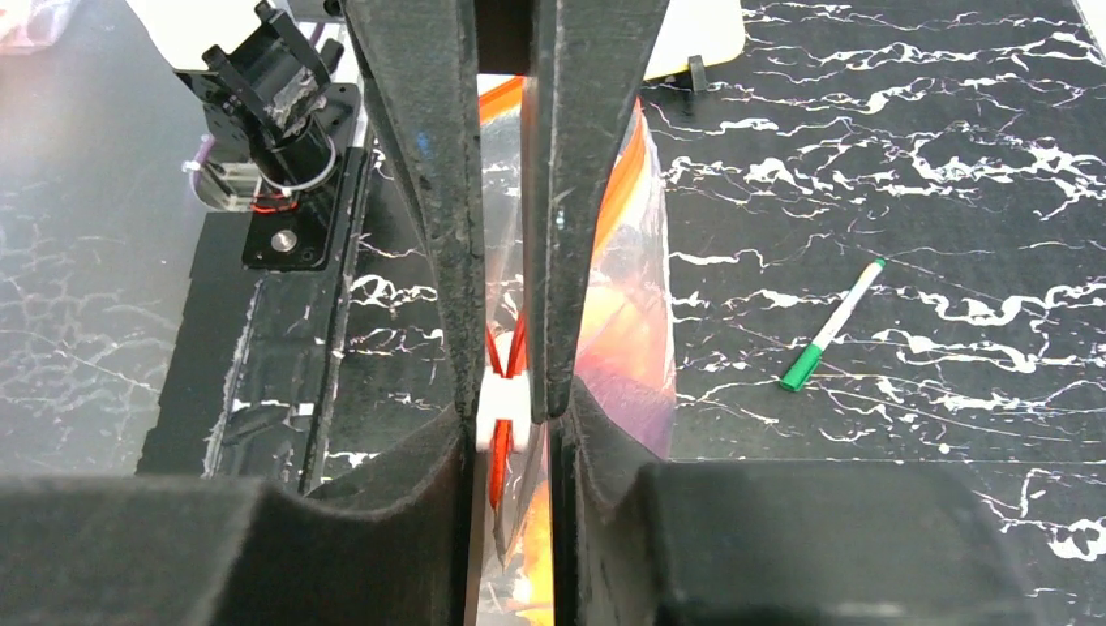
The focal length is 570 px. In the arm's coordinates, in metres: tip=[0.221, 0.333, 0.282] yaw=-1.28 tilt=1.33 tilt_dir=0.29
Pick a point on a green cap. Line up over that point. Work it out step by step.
Green cap: pixel (793, 381)
Spot straight below the gripper: (522, 383)
Gap right in the image ~ 0.190 m
Gap up in the image ~ 0.088 m
Image right, in the arm's axes = (cos(yaw), sin(yaw)) = (cos(-1.28), sin(-1.28)) = (0.287, -0.958)
Image up, in the arm's axes = (-sin(yaw), cos(yaw)) = (0.958, 0.287)
Move = gap right * image right + gap up * image up = 0.190 * (0.287, -0.958) + 0.088 * (0.958, 0.287) = (0.139, -0.157) m
Target = tip + move = (0.221, 0.333) + (0.139, -0.157) = (0.360, 0.176) m
Length of the move = sqrt(0.139**2 + (-0.157)**2) = 0.210 m
Lined up before moving (within 0.02 m)? 0.210 >= 0.02, so no
